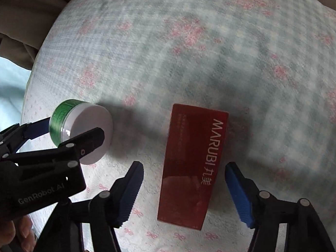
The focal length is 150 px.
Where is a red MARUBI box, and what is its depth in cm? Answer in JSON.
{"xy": [193, 165], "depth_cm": 10.5}
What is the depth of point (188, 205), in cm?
10.7
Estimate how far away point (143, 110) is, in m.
0.155
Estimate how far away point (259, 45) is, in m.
0.120
